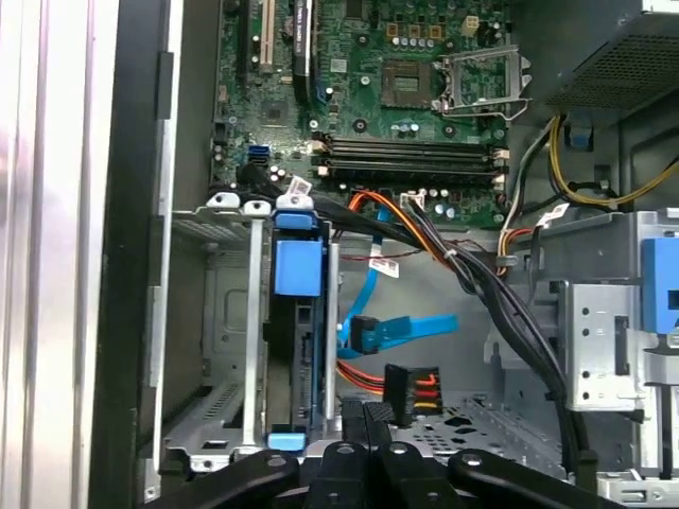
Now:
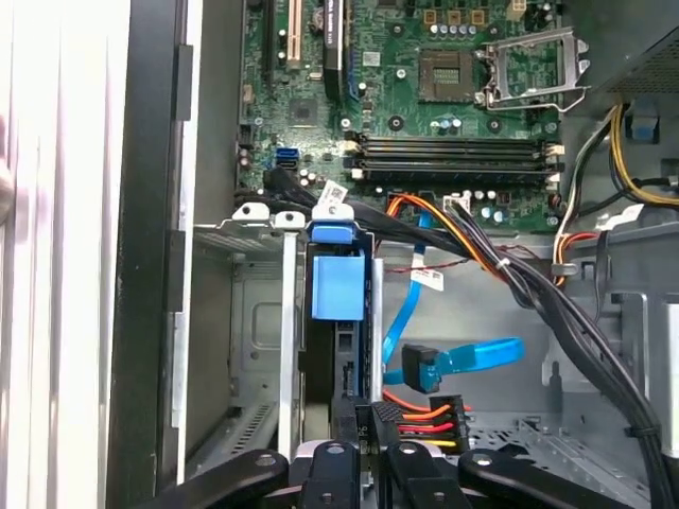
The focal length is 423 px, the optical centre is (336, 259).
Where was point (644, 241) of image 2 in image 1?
[569, 234]
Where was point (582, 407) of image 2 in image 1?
[519, 383]
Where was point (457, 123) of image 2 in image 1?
[415, 127]
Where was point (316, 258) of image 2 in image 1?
[279, 242]
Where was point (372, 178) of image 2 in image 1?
[337, 176]
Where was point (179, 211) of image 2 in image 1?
[159, 198]
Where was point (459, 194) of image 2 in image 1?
[415, 192]
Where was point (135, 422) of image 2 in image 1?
[117, 381]
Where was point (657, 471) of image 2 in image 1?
[567, 426]
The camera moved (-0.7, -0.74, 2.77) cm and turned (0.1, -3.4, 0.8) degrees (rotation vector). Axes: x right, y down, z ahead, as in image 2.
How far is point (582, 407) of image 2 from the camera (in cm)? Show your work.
Same point in image 1: (519, 383)
Lens distortion: small
With the camera's turn undone = (519, 383) rotated by (-0.1, 3.4, -0.8) degrees = (552, 385)
Parallax in x = 552 - 582 = -30 px
Pixels from centre = 552 - 336 = 216 px
Depth = (focal length * move right - pixels from centre * move ahead) / parallax = (423 * (-0.7) - 216 * 2.77) / (-30) = (-296.1 - 598.32) / (-30) = -894.42 / (-30) = 29.8 cm
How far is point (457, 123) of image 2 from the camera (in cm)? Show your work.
Same point in image 1: (415, 127)
Lens distortion: small
With the camera's turn undone = (415, 127) rotated by (-0.1, 3.4, -0.8) degrees = (439, 125)
Parallax in x = 439 - 457 = -18 px
Pixels from centre = 439 - 336 = 103 px
Depth = (focal length * move right - pixels from centre * move ahead) / parallax = (423 * (-0.7) - 103 * 2.77) / (-18) = (-296.1 - 285.31) / (-18) = -581.41 / (-18) = 32.3 cm
